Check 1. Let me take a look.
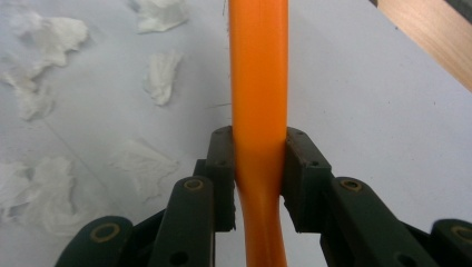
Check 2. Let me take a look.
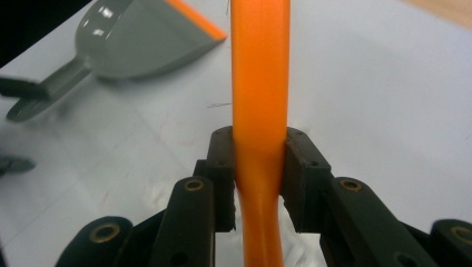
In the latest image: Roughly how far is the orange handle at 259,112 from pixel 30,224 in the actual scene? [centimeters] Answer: 30.2 cm
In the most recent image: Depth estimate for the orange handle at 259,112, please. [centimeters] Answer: 8.9 cm
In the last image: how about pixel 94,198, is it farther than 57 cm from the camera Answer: nope
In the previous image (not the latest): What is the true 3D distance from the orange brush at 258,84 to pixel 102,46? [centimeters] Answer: 17.4 cm
